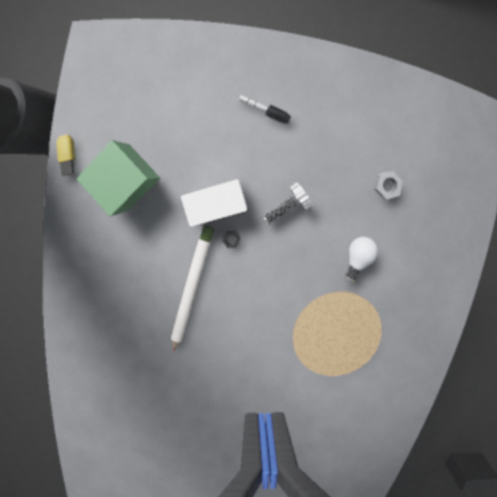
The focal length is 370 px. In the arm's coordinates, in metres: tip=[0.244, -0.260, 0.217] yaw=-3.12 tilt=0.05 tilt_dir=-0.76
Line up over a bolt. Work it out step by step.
Bolt: at (290, 203)
Where the gripper would land: (257, 268)
Gap right in the picture ≈ 0.031 m
Gap up in the picture ≈ 0.069 m
Picture right, in the arm's axes = (cos(yaw), sin(yaw)) = (cos(-3.12), sin(-3.12)) = (-1.000, -0.022)
Picture up, in the arm's axes = (-sin(yaw), cos(yaw)) = (0.022, -1.000)
Move = gap right * picture right + gap up * picture up = 0.031 * (-1.000, -0.022) + 0.069 * (0.022, -1.000) = (-0.029, -0.070) m
Goal = tip + move = (0.244, -0.260) + (-0.029, -0.070) = (0.215, -0.330) m
Length of the move = sqrt((-0.029)^2 + (-0.070)^2) = 0.076 m
Already lined up (within 0.02 m)? 0.076 >= 0.02, so no
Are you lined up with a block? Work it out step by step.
Block: at (214, 202)
Where the gripper would land: (257, 268)
Gap right in the picture ≈ -0.040 m
Gap up in the picture ≈ 0.071 m
Picture right, in the arm's axes = (cos(yaw), sin(yaw)) = (cos(-3.12), sin(-3.12)) = (-1.000, -0.022)
Picture up, in the arm's axes = (-sin(yaw), cos(yaw)) = (0.022, -1.000)
Move = gap right * picture right + gap up * picture up = -0.040 * (-1.000, -0.022) + 0.071 * (0.022, -1.000) = (0.042, -0.070) m
Goal = tip + move = (0.244, -0.260) + (0.042, -0.070) = (0.286, -0.330) m
Length of the move = sqrt(0.042^2 + (-0.070)^2) = 0.082 m
Lined up (within 0.02 m)? 0.082 >= 0.02, so no
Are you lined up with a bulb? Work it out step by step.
Bulb: at (360, 257)
Where the gripper would land: (257, 268)
Gap right in the picture ≈ 0.101 m
Gap up in the picture ≈ 0.021 m
Picture right, in the arm's axes = (cos(yaw), sin(yaw)) = (cos(-3.12), sin(-3.12)) = (-1.000, -0.022)
Picture up, in the arm's axes = (-sin(yaw), cos(yaw)) = (0.022, -1.000)
Move = gap right * picture right + gap up * picture up = 0.101 * (-1.000, -0.022) + 0.021 * (0.022, -1.000) = (-0.101, -0.023) m
Goal = tip + move = (0.244, -0.260) + (-0.101, -0.023) = (0.143, -0.283) m
Length of the move = sqrt((-0.101)^2 + (-0.023)^2) = 0.104 m
Lined up (within 0.02 m)? 0.104 >= 0.02, so no
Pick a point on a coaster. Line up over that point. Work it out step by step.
Coaster: at (336, 334)
Where the gripper would land: (257, 268)
Gap right in the picture ≈ 0.089 m
Gap up in the picture ≈ -0.073 m
Picture right, in the arm's axes = (cos(yaw), sin(yaw)) = (cos(-3.12), sin(-3.12)) = (-1.000, -0.022)
Picture up, in the arm's axes = (-sin(yaw), cos(yaw)) = (0.022, -1.000)
Move = gap right * picture right + gap up * picture up = 0.089 * (-1.000, -0.022) + (-0.073) * (0.022, -1.000) = (-0.091, 0.071) m
Goal = tip + move = (0.244, -0.260) + (-0.091, 0.071) = (0.153, -0.189) m
Length of the move = sqrt((-0.091)^2 + 0.071^2) = 0.115 m
Already lined up (within 0.02 m)? 0.115 >= 0.02, so no
